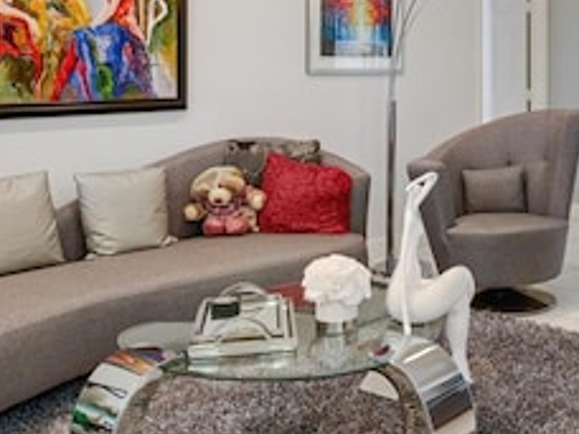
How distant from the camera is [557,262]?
415cm

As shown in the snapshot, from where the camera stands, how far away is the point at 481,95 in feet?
19.5

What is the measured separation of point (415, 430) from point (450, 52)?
12.3 ft

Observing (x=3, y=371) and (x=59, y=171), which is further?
(x=59, y=171)

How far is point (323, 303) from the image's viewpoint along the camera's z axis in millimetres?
2575

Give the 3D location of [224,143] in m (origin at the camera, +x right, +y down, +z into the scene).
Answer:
(-0.32, -0.40, 4.46)

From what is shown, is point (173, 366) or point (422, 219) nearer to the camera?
point (173, 366)

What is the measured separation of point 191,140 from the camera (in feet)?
14.9

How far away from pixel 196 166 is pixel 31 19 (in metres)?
1.03

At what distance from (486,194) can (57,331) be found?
2.33m

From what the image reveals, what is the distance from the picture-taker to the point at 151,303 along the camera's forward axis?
133 inches

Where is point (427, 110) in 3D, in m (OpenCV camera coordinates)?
(0.96, -0.74, 5.59)

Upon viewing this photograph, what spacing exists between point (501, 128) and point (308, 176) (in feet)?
3.96

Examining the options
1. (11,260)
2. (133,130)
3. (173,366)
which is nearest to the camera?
(173,366)

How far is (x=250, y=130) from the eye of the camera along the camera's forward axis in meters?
4.75

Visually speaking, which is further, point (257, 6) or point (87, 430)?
point (257, 6)

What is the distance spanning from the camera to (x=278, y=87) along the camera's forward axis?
4.83 m

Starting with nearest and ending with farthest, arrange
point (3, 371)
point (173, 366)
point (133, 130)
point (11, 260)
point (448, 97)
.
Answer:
1. point (173, 366)
2. point (3, 371)
3. point (11, 260)
4. point (133, 130)
5. point (448, 97)

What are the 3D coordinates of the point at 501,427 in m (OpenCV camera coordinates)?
(0.74, 0.73, 2.86)

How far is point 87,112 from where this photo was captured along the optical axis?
415 centimetres

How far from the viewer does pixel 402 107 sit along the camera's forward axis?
5.43 meters

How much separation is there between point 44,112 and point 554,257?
101 inches

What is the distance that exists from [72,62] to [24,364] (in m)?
1.58
